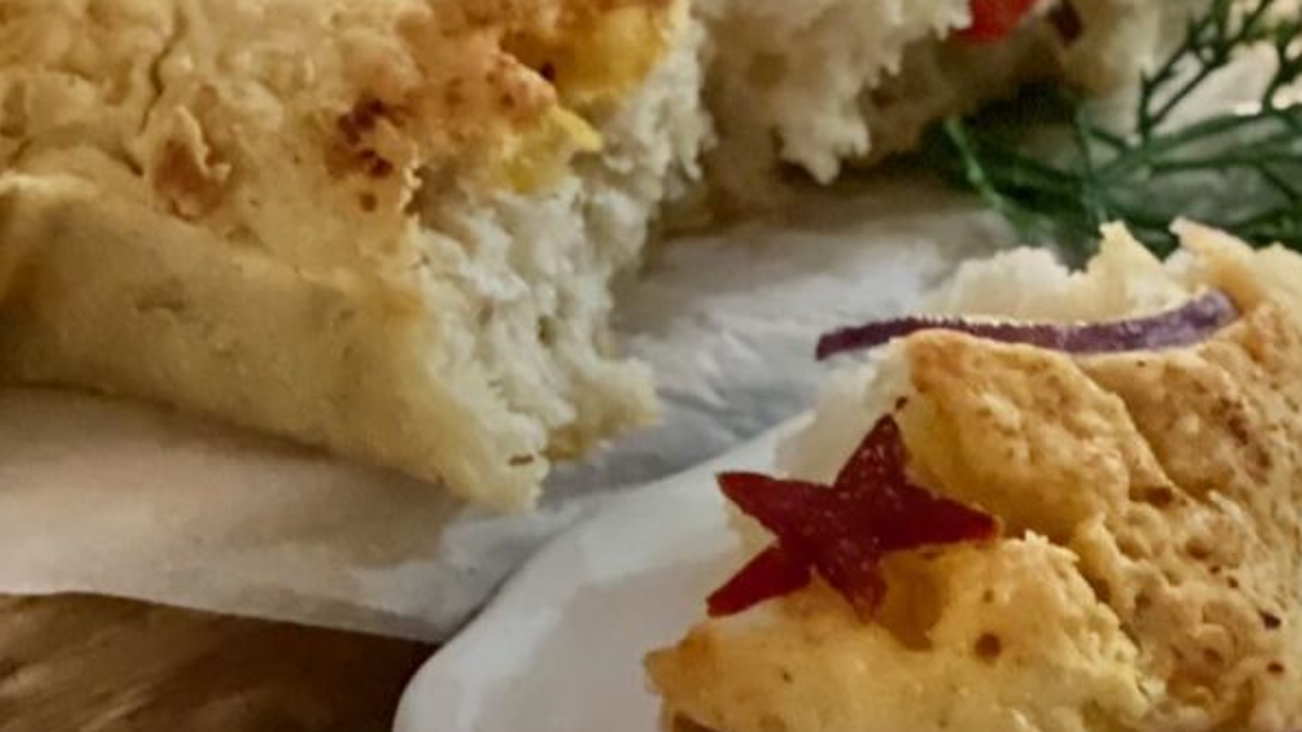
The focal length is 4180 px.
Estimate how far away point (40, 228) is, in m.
0.44
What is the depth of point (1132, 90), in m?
0.52
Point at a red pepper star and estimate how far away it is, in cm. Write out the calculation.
Location: (842, 527)
Endpoints: (708, 599), (990, 514)
Apparent span = √((990 - 708)² + (599 - 514)²) = 295 px
Physical span ≈ 2.9 cm
Distance from the camera = focal length · physical span / apparent span = 4180 · 2.9 / 295 = 41.1 cm
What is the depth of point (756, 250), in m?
0.49
